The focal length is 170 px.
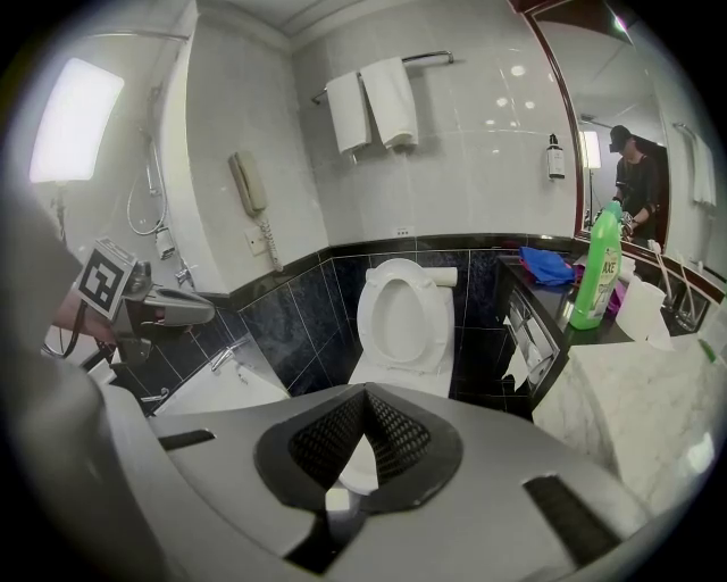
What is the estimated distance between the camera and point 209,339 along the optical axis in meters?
0.823

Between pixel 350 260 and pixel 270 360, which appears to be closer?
pixel 270 360

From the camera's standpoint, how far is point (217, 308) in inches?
22.07

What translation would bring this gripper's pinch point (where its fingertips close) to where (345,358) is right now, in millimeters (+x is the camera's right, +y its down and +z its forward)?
(-122, 386, 994)

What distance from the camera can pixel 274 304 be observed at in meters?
0.606

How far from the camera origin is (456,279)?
643mm

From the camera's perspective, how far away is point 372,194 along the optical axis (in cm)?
69.1

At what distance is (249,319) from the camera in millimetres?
511

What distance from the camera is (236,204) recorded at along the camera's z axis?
0.441m

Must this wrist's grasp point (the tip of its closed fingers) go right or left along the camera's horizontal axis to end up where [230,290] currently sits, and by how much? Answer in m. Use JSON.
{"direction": "left", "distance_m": 0.409}

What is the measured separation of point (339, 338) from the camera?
1.023 metres

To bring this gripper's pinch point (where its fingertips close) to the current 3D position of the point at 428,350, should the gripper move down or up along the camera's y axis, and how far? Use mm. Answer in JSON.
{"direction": "down", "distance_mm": 160}

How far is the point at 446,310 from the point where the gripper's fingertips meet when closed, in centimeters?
53.5

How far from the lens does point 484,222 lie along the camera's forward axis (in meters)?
0.569

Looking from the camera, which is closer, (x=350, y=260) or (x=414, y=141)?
(x=414, y=141)

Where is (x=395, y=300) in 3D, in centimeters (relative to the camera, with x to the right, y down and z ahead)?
(11.6, 3.0, 64.2)

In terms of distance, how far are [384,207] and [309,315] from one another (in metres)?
0.596

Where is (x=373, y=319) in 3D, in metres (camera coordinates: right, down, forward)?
(0.030, 0.105, 0.654)

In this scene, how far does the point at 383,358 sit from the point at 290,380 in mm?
416

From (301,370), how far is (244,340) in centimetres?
29.0

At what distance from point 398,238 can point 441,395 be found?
668mm

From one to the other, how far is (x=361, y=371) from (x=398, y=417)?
28.88 inches

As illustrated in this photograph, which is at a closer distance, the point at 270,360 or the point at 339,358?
the point at 270,360

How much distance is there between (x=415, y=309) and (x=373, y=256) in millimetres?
352

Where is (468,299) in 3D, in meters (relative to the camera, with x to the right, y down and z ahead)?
(0.485, 0.032, 0.737)
